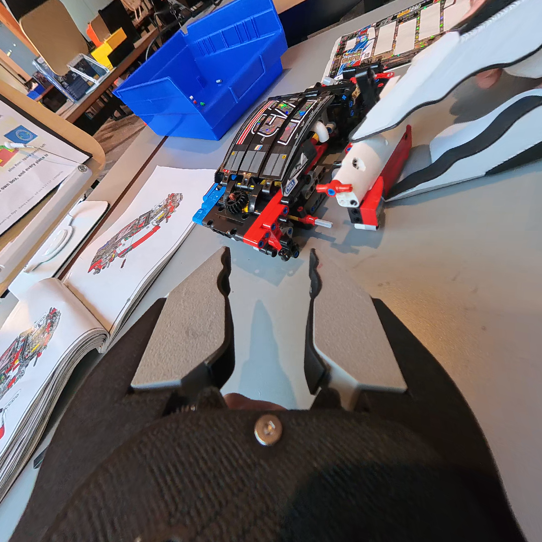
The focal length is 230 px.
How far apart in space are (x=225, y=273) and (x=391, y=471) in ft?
0.282

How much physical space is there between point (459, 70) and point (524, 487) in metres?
0.198

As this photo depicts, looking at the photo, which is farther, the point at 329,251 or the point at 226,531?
the point at 329,251

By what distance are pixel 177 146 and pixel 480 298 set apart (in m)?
0.516

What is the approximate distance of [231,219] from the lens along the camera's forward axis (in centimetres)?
18.8

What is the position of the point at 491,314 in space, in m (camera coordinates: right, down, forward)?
(0.123, 0.024, 0.126)

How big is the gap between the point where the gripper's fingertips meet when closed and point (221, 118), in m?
0.314

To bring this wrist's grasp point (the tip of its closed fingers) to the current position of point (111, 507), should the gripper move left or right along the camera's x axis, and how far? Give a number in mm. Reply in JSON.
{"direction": "left", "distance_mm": 28}

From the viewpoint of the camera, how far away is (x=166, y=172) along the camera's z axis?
39.7cm

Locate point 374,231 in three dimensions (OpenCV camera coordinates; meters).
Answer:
(0.082, -0.031, 0.181)

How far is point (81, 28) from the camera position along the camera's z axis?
4.277 metres

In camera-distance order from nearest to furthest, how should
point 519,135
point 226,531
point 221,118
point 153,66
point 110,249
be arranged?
point 226,531 → point 519,135 → point 110,249 → point 221,118 → point 153,66

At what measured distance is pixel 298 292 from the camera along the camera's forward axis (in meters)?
0.183

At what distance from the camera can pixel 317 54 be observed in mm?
387

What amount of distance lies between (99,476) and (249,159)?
0.198 m

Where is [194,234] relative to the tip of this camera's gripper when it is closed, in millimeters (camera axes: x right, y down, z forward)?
(-95, -30, 130)

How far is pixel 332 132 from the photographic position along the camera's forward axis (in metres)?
0.203

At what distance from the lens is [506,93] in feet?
0.629

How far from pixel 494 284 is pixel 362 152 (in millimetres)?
113

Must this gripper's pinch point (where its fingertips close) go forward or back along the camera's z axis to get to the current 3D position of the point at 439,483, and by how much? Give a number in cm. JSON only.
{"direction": "back", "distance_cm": 11.0}

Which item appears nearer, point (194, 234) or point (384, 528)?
point (384, 528)

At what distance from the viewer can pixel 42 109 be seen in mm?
372

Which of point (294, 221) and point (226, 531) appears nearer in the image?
point (226, 531)

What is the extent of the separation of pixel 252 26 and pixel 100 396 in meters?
0.560

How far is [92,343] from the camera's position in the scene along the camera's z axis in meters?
0.232

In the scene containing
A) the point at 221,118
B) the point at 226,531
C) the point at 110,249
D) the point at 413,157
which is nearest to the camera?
the point at 226,531

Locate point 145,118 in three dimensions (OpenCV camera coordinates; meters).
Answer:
(-0.270, -0.328, 0.489)
